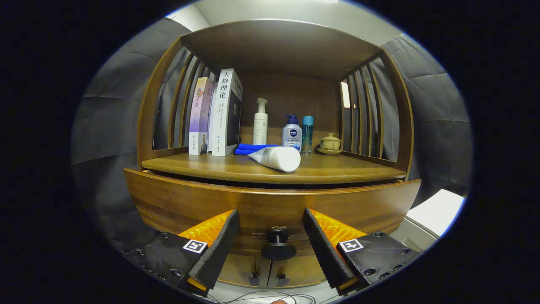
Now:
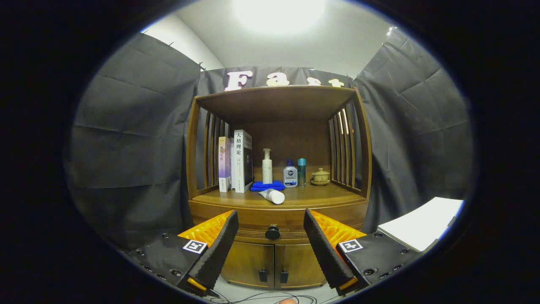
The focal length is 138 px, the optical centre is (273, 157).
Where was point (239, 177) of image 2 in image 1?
[219, 131]
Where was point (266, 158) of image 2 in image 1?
[261, 111]
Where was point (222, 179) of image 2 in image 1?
[193, 134]
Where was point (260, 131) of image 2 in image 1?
[254, 84]
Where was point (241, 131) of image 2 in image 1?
[230, 71]
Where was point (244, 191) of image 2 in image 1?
[225, 154]
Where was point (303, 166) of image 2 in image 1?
[309, 127]
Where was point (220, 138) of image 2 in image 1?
[199, 80]
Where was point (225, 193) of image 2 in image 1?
[196, 156]
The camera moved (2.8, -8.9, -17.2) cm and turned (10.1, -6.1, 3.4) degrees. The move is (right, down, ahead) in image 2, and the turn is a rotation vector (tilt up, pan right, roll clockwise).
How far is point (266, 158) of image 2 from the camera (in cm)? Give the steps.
In image 1: (261, 111)
Lens distortion: too large to triangulate
Estimated depth ≈ 61.1 cm
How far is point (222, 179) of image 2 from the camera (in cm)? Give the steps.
In image 1: (193, 134)
Lens distortion: too large to triangulate
Estimated depth ≈ 49.4 cm
